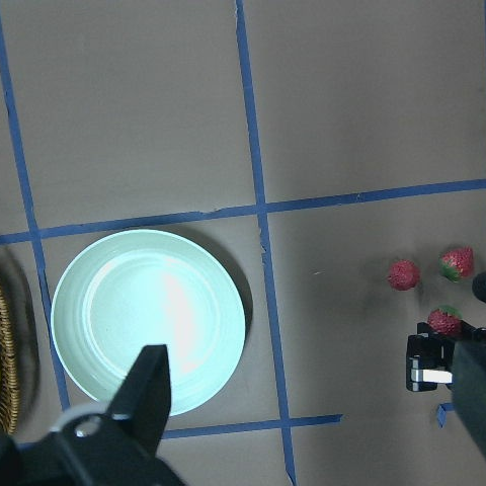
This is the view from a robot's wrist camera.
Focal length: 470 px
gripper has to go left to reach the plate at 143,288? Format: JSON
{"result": true}

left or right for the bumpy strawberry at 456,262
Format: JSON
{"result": "right"}

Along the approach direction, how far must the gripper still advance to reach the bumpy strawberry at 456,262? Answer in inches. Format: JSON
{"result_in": 12.0}

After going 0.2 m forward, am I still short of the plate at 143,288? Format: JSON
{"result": true}

